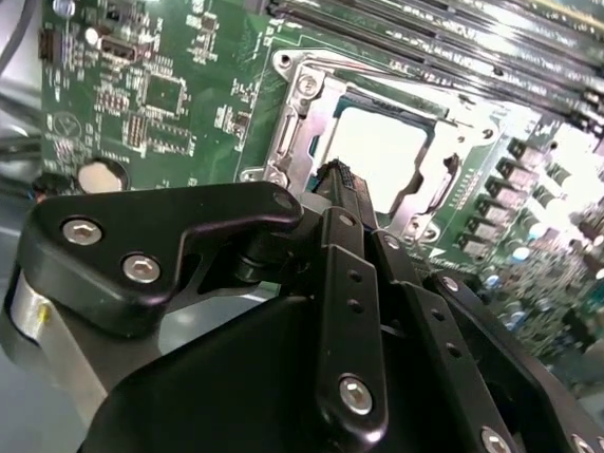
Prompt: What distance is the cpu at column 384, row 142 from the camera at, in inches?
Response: 7.0 in

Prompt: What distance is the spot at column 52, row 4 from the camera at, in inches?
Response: 6.4 in

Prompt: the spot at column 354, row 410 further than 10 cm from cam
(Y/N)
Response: N

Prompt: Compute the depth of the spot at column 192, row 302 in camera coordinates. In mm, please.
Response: 102 mm

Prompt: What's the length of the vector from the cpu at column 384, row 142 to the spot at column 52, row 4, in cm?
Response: 14.4 cm

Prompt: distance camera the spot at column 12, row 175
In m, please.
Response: 0.223 m

